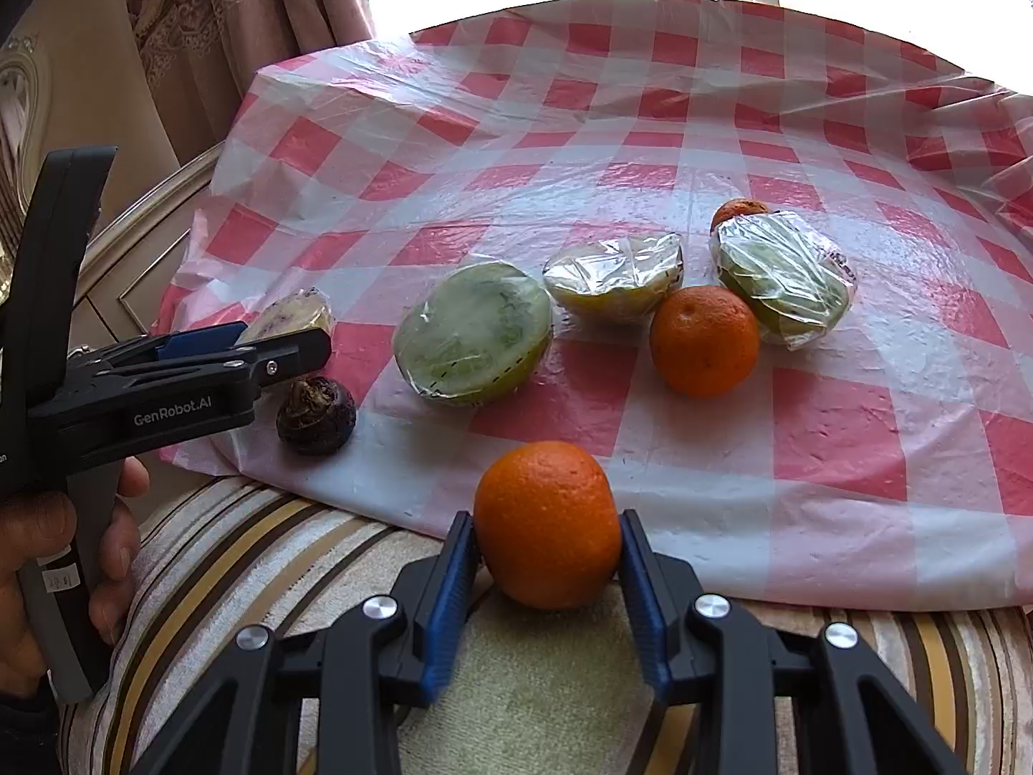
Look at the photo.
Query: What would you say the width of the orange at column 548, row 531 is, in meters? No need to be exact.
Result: roughly 0.03 m
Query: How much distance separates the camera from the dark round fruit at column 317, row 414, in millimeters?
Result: The camera is 165 mm from the dark round fruit at column 317, row 414.
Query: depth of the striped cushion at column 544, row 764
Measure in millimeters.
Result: 75 mm, roughly.
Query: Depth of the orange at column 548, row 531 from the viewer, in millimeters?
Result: The depth is 98 mm.
